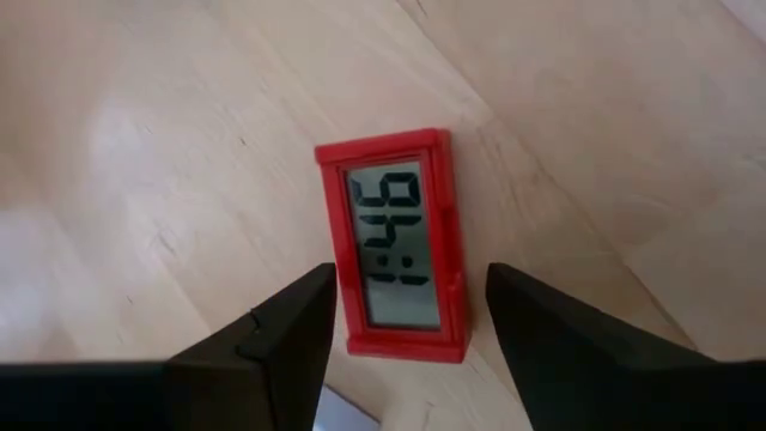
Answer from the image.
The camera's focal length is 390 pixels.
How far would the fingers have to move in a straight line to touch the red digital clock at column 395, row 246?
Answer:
12 millimetres
